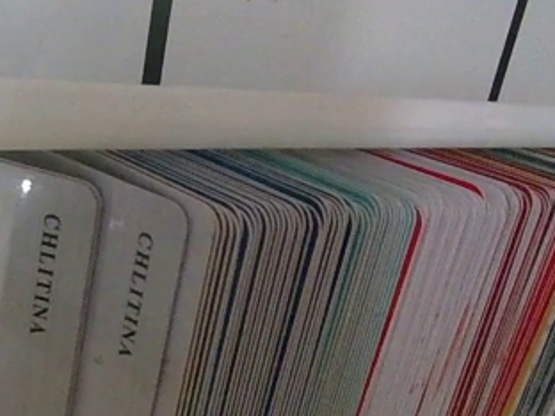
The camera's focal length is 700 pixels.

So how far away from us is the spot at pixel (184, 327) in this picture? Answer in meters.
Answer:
In this image, the depth of the spot at pixel (184, 327) is roughly 0.085 meters.
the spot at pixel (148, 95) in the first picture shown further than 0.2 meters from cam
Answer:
No
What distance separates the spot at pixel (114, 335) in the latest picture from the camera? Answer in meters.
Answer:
Relative to the camera, the spot at pixel (114, 335) in the latest picture sits at a depth of 0.088 meters.
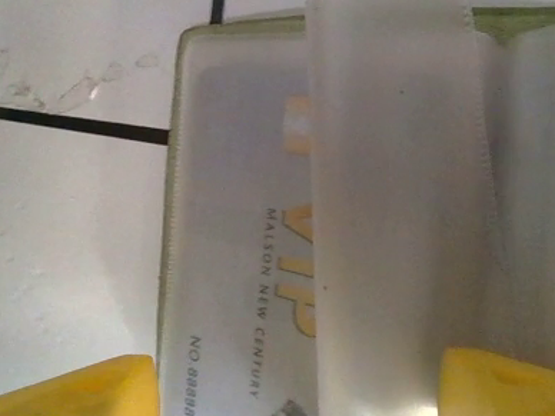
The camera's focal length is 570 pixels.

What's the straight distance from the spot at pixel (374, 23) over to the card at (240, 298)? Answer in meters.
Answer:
The spot at pixel (374, 23) and the card at (240, 298) sit about 0.060 meters from each other.
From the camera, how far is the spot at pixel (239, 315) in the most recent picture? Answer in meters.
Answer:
The spot at pixel (239, 315) in the most recent picture has a depth from the camera of 0.116 meters.
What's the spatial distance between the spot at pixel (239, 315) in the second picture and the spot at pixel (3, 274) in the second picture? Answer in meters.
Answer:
The direct distance between the spot at pixel (239, 315) in the second picture and the spot at pixel (3, 274) in the second picture works out to 0.099 meters.
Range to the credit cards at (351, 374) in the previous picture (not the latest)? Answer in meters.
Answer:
The distance from the camera to the credit cards at (351, 374) in the previous picture (not the latest) is 0.106 meters.
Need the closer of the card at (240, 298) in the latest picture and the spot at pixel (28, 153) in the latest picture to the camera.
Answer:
Between the card at (240, 298) in the latest picture and the spot at pixel (28, 153) in the latest picture, the lens is nearest to the card at (240, 298) in the latest picture.
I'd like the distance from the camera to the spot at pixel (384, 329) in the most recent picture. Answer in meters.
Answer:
From the lens, the spot at pixel (384, 329) in the most recent picture is about 0.091 meters away.
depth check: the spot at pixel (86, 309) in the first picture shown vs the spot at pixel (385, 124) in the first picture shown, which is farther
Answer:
For the spot at pixel (86, 309) in the first picture shown versus the spot at pixel (385, 124) in the first picture shown, the deeper object is the spot at pixel (385, 124) in the first picture shown.
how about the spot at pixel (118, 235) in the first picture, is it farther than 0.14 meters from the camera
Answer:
No
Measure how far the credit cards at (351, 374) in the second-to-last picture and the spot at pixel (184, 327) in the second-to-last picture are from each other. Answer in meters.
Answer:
The Euclidean distance from the credit cards at (351, 374) in the second-to-last picture to the spot at pixel (184, 327) in the second-to-last picture measures 0.032 meters.
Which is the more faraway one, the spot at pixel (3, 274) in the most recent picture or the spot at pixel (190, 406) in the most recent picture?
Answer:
Looking at the spot at pixel (3, 274) in the most recent picture and the spot at pixel (190, 406) in the most recent picture, the one further back is the spot at pixel (3, 274) in the most recent picture.
